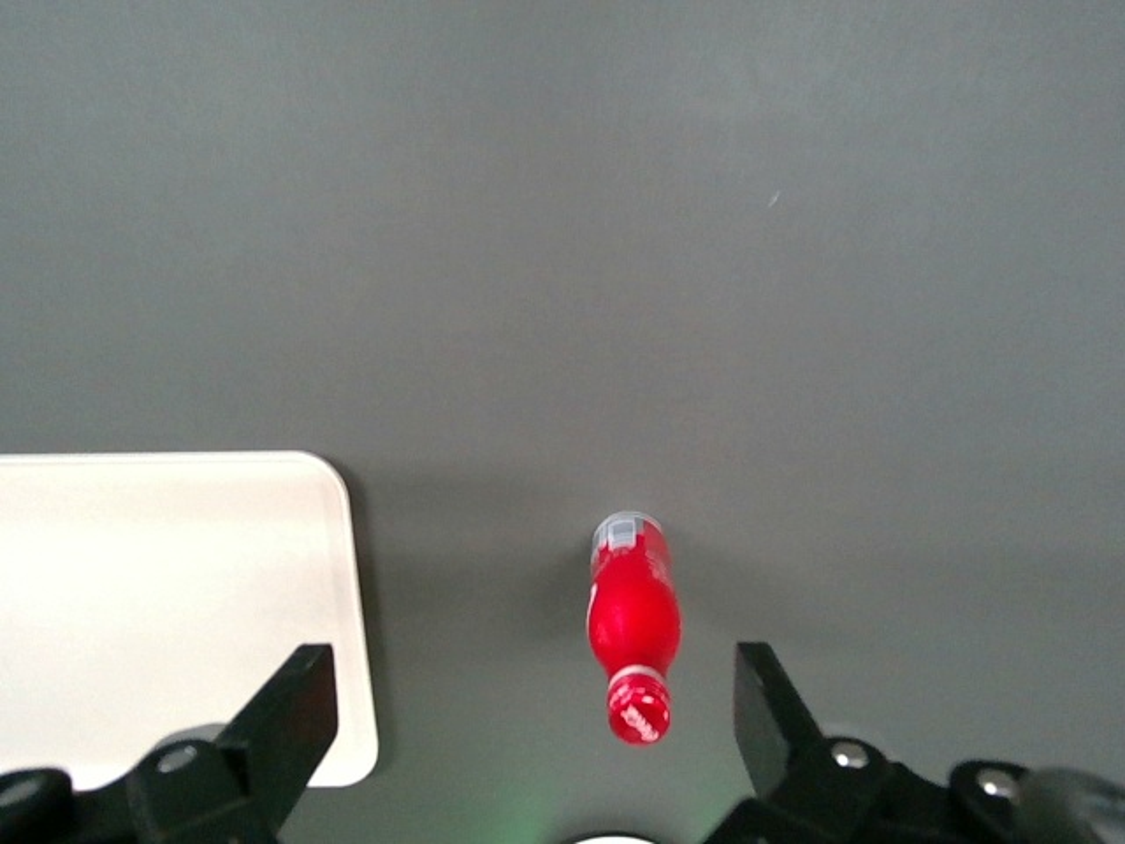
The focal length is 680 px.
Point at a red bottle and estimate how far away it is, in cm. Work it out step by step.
Position in the image: (635, 611)
Endpoints: (587, 627), (679, 627)
Apparent size = 679 − 587 = 92 px
Actual size ≈ 4.8 cm
Distance = focal length × actual size ÷ apparent size = 680 × 4.8 ÷ 92 = 35.5 cm
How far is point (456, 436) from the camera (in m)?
0.459
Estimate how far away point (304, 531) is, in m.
0.477
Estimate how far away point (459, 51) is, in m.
0.404
